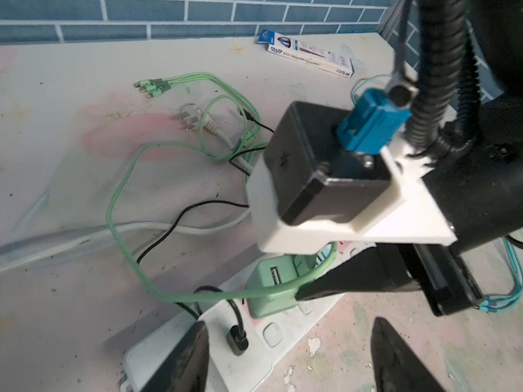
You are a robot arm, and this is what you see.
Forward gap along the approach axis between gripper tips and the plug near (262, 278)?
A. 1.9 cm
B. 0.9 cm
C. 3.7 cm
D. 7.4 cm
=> D
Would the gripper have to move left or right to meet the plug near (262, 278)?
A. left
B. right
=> A
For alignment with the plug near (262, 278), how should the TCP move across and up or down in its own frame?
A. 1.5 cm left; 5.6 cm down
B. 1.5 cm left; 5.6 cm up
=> A
